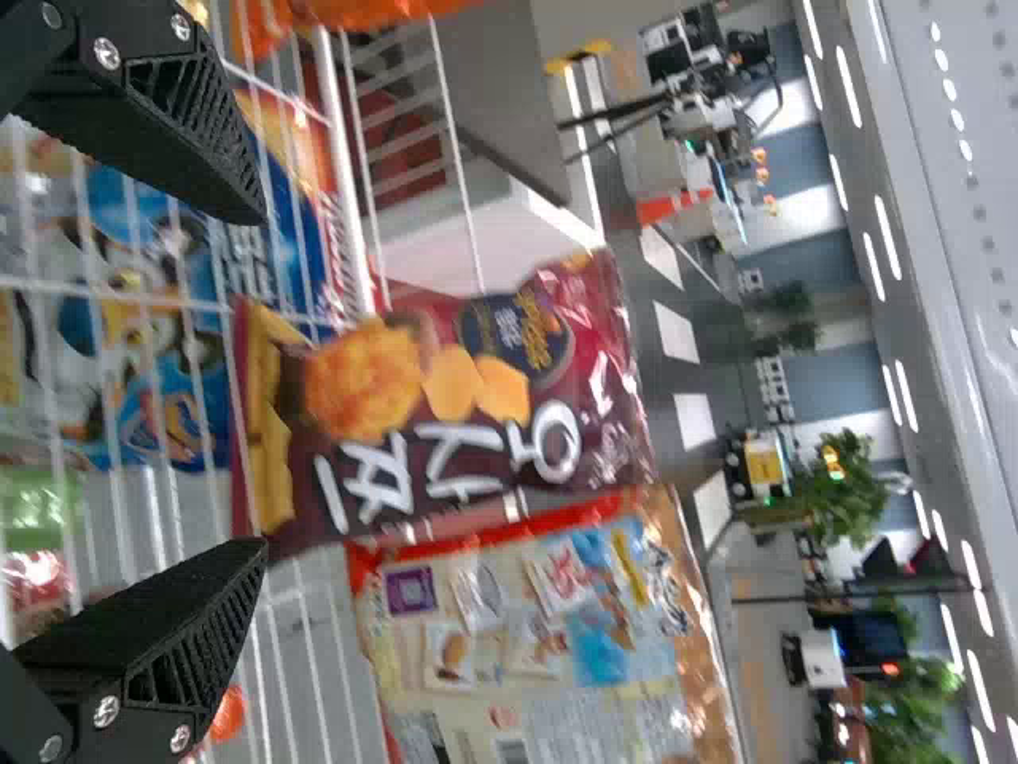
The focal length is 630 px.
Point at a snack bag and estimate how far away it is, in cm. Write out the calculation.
Position in the image: (450, 401)
Edges: (247, 433), (636, 376)
Size in the image = sqrt((636 - 247)^2 + (433 - 376)^2) = 393 px
True size ≈ 23.2 cm
Depth = focal length * true size / size in the image = 630 * 23.2 / 393 = 37.2 cm
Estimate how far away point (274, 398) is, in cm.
33.8
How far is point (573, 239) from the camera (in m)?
2.037
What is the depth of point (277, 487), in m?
0.336
